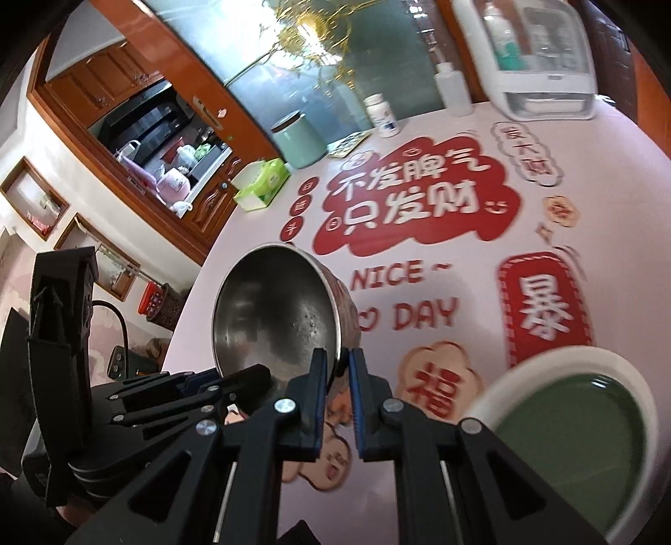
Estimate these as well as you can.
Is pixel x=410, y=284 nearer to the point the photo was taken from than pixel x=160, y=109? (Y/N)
Y
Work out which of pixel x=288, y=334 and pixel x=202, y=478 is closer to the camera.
pixel x=202, y=478
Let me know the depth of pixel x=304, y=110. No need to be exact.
roughly 58 centimetres
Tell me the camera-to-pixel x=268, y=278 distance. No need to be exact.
roughly 17 centimetres
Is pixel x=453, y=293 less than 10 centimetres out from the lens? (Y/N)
N
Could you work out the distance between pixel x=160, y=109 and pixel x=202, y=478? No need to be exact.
roughly 255 centimetres
